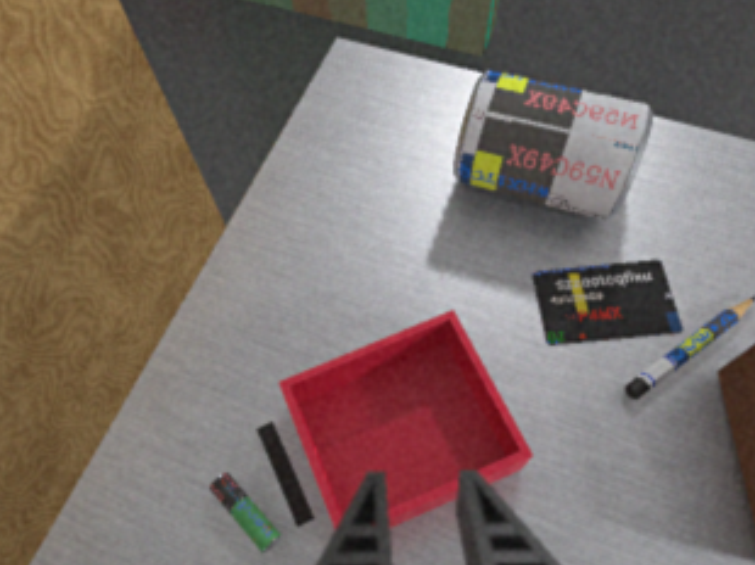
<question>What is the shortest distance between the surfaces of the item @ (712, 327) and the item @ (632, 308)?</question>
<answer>0.6 centimetres</answer>
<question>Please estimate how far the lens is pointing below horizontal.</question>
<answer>62 degrees</answer>
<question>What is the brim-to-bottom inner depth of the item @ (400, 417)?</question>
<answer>3.5 centimetres</answer>
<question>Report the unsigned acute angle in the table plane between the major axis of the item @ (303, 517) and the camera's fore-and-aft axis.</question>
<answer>22 degrees</answer>
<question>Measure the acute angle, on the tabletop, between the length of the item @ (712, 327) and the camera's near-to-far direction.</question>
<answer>58 degrees</answer>
